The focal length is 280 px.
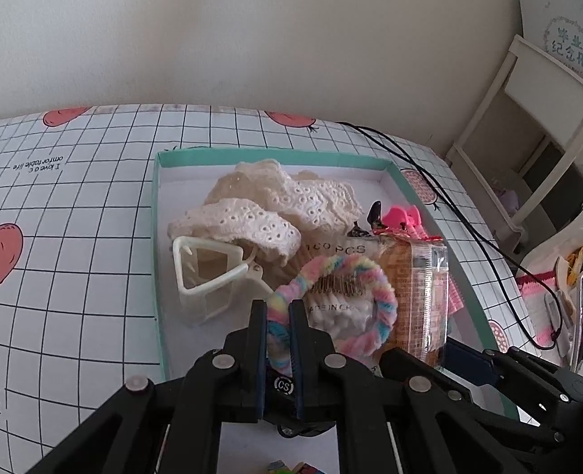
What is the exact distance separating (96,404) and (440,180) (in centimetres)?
44.6

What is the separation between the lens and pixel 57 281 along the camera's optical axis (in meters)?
0.133

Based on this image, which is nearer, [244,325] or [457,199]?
[244,325]

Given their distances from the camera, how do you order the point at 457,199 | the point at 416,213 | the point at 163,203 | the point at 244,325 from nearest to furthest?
the point at 244,325, the point at 163,203, the point at 416,213, the point at 457,199

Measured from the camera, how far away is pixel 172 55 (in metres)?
0.277

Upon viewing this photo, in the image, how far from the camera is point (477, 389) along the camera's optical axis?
0.168m

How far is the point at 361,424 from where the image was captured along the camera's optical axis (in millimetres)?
54

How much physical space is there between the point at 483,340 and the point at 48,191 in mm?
389

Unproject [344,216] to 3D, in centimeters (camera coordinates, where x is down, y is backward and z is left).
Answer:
(-1.2, -15.8, -3.1)

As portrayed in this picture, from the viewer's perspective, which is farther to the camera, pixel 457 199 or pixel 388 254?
pixel 457 199

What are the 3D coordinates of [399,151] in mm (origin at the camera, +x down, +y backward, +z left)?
(-121, -360, -155)

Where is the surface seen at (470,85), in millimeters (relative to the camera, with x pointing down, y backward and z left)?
(-272, -368, -328)

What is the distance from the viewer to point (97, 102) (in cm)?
29.1

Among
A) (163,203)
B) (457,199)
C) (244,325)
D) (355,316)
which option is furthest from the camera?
(457,199)

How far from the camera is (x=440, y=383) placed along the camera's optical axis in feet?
0.324

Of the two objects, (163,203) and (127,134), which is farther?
(127,134)

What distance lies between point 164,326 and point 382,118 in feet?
1.437

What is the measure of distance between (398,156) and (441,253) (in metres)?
0.232

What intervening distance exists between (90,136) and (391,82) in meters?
0.417

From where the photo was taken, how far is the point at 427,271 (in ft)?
0.447

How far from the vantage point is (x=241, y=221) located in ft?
0.399

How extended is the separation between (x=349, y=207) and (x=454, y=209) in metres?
0.229

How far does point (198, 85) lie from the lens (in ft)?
1.059
